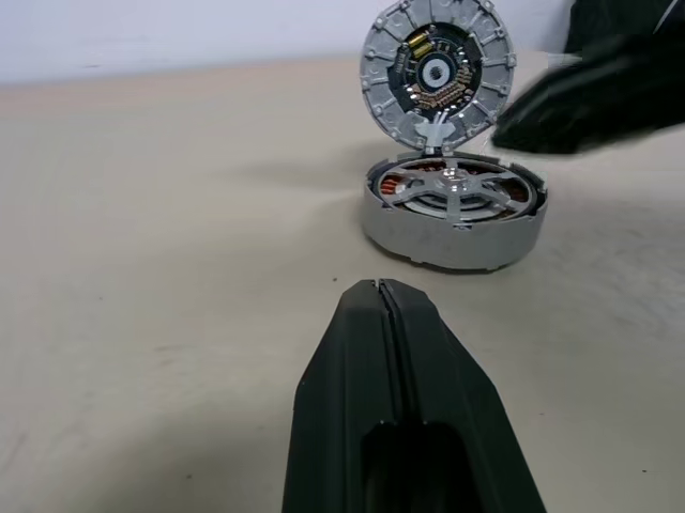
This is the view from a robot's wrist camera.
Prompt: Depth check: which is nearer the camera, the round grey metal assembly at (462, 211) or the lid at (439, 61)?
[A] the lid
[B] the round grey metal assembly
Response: B

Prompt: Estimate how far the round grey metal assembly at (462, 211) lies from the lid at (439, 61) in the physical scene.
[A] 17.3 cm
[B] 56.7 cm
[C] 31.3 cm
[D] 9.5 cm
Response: D

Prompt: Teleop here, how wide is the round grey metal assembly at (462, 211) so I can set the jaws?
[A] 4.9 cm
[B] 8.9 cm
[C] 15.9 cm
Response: B

